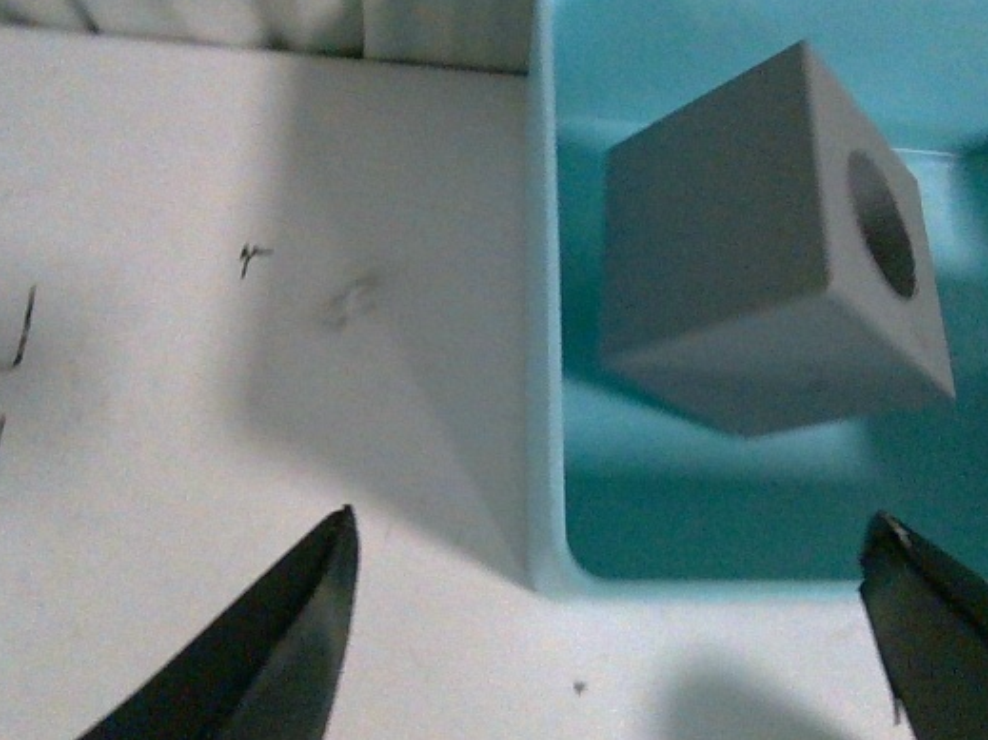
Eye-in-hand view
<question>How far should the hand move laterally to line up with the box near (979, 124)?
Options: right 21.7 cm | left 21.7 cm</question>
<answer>right 21.7 cm</answer>
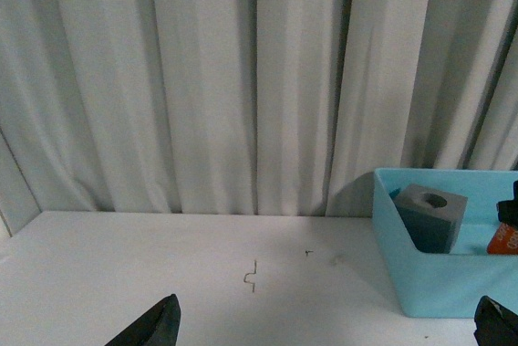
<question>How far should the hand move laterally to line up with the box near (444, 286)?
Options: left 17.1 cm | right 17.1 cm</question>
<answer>right 17.1 cm</answer>
